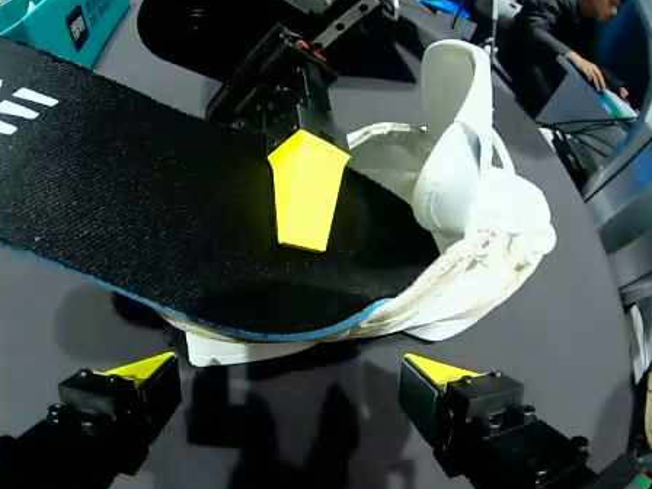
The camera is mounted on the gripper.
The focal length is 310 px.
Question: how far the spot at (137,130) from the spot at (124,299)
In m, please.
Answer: ~0.144m

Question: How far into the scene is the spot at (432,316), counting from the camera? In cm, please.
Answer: That's 15.3cm.

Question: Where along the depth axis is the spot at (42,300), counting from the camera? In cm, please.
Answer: Estimated at 15.7cm.

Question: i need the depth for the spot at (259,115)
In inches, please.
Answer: That's 5.6in.

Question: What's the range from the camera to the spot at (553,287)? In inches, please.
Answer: 9.1in or so.

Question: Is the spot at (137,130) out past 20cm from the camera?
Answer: no

